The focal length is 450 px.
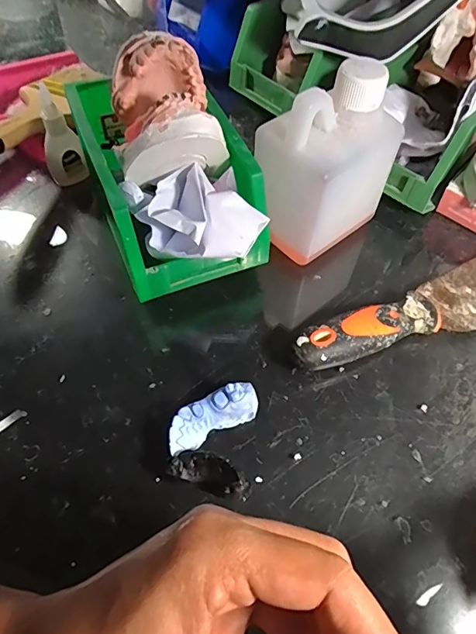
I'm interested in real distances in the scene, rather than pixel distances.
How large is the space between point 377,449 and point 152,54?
0.288 metres

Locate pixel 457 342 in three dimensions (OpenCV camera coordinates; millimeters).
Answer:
(161, 18, 332)

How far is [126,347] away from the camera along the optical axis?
0.321m

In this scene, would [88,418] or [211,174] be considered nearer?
[88,418]

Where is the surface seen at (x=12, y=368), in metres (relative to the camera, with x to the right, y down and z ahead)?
(-0.154, 0.035, 0.308)

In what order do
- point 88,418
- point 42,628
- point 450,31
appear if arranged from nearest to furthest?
point 42,628
point 88,418
point 450,31

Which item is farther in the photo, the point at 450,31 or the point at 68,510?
the point at 450,31

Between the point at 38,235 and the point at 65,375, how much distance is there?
0.470ft

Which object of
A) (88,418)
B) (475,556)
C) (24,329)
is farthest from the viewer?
(24,329)

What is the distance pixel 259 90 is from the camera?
46.4 centimetres

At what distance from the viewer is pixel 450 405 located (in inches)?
11.96

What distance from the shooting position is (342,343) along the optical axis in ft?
0.977

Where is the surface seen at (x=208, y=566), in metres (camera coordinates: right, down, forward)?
(-0.009, 0.080, 0.144)

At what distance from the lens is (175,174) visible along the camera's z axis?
0.314 m

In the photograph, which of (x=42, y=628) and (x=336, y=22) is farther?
(x=336, y=22)

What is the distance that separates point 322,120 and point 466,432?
0.222 m

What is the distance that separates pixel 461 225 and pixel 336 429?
226 mm

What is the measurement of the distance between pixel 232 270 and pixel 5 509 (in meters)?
0.209

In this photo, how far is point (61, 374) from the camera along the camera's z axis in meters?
0.310

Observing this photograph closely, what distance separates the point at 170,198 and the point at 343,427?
0.637 ft

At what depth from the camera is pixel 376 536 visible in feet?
0.847

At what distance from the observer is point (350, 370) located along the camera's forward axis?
1.040 ft

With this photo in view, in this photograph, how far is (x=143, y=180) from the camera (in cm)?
31.5
